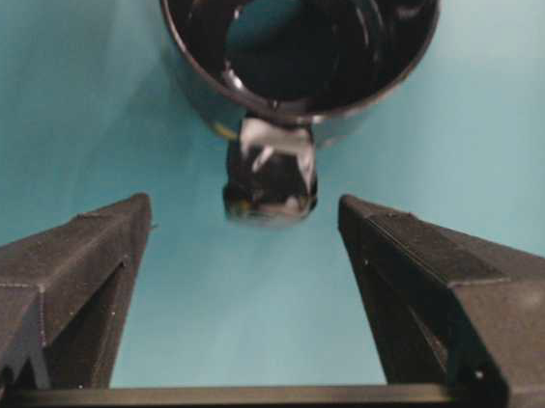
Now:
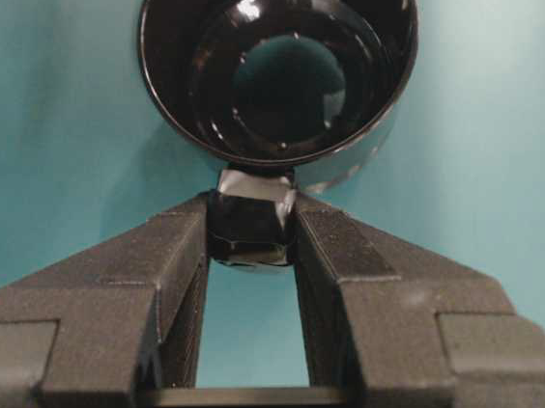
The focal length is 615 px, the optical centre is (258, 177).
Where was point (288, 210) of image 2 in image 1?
moved
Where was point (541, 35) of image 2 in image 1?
out of view
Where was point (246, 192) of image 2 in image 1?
moved
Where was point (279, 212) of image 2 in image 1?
moved
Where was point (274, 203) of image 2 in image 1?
moved
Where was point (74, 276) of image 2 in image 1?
on the gripper
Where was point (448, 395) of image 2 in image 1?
on the gripper
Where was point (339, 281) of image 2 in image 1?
on the gripper
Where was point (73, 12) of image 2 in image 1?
out of view
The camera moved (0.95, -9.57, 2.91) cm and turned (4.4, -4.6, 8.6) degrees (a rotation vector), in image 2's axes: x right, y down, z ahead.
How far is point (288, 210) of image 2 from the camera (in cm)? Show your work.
Match in image 1: it moved, so can't triangulate
Estimated depth: about 13.5 cm
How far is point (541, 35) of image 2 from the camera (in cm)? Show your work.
Match in image 1: out of view, so can't triangulate
Estimated depth: about 22.7 cm
